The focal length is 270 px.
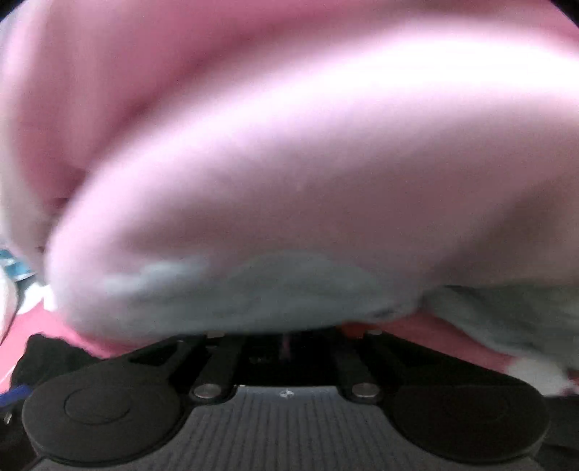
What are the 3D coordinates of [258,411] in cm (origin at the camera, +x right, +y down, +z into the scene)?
(-0.6, 3.3, 4.6)

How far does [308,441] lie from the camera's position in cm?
4.0

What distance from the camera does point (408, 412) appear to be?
44mm

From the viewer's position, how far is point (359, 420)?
1.75 inches

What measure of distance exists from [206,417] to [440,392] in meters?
0.05

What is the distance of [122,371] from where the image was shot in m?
0.06

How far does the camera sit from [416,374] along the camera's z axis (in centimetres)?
5.7

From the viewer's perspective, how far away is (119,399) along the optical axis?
0.04 meters

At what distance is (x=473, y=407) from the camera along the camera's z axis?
4.1cm

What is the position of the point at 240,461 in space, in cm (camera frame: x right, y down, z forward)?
(-0.8, 3.6, 3.4)

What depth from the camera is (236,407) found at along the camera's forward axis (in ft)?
0.16

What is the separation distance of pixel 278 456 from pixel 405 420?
2.6cm

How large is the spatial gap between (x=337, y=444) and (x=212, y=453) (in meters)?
0.02

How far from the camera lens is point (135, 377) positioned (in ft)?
0.17

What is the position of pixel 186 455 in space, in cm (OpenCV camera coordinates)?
(-1.7, 3.6, 3.4)

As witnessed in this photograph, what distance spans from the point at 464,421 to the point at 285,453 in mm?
37
